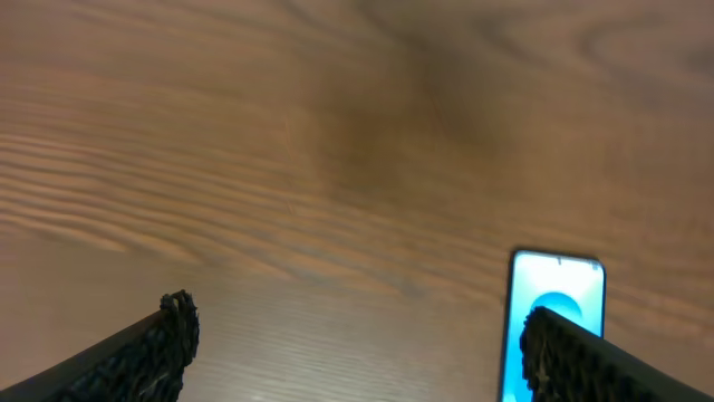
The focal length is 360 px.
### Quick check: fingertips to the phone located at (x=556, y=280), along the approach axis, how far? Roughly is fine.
about 0.16 m

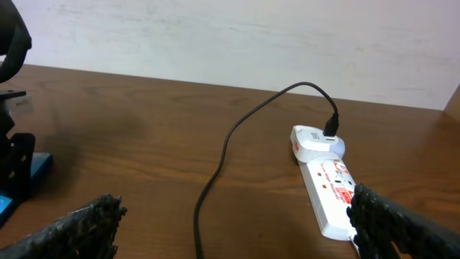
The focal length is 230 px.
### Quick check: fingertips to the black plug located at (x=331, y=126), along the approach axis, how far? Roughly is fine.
about 0.26 m

